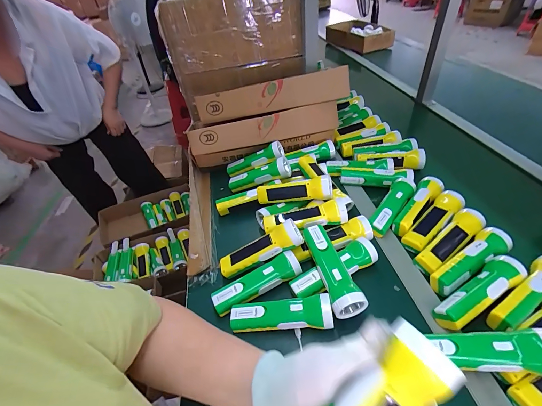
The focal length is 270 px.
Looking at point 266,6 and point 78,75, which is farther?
point 78,75

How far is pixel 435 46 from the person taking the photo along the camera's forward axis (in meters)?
0.925

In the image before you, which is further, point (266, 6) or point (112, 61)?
point (112, 61)

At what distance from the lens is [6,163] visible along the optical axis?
2.062 m

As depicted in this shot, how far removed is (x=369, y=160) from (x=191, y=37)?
25.19 inches

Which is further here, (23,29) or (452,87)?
(452,87)

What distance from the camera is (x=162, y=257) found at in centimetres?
108.5

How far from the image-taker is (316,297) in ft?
1.461

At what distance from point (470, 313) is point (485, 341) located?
0.176 feet

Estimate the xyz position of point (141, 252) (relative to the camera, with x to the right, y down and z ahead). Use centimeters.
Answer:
(-52.0, 20.0, 108.8)

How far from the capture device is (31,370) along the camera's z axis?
0.596ft

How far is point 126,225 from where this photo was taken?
1313 mm

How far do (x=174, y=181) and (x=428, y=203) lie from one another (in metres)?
1.222

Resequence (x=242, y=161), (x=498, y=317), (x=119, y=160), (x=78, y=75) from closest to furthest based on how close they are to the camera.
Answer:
(x=498, y=317)
(x=242, y=161)
(x=78, y=75)
(x=119, y=160)

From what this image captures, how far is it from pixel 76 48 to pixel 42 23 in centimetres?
10.9

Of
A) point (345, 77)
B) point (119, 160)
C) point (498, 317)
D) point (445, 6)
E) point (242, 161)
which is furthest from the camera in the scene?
point (119, 160)

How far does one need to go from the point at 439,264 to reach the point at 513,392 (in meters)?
0.191

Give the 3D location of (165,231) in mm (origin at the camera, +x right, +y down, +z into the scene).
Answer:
(-447, 121, 1157)

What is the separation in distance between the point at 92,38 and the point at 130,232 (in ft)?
2.619

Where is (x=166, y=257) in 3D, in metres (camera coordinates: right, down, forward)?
(-0.420, 0.220, 1.098)

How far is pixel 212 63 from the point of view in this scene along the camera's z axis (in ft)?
2.868

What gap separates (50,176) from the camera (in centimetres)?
222.6

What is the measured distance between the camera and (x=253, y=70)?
2.990 feet
